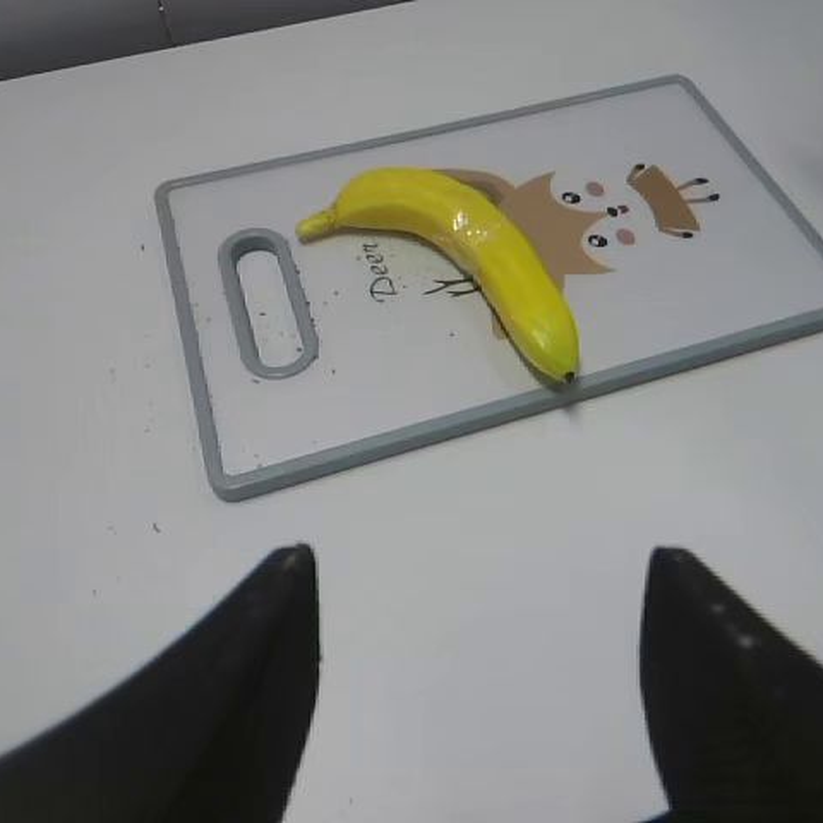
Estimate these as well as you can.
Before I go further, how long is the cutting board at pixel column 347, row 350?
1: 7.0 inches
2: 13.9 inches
2: 13.9 inches
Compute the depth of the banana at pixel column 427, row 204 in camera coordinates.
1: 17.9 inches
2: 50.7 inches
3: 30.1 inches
1: 17.9 inches
